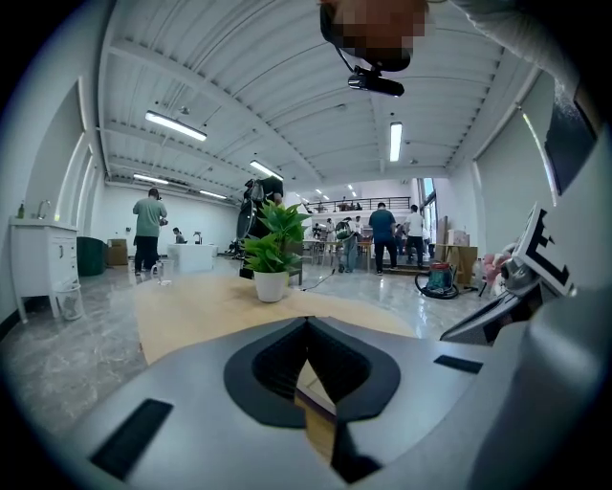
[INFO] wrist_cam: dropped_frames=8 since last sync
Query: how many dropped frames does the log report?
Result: The log reports 8 dropped frames.
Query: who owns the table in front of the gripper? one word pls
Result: Unknown
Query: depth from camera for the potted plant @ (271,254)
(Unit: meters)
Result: 0.41
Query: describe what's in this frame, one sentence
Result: A fisheye view past a gripper shows a green plant in a white pot on a light wooden table, with several people standing around a large white room behind it.
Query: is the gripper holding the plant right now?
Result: No, the gripper isn't holding the plant.
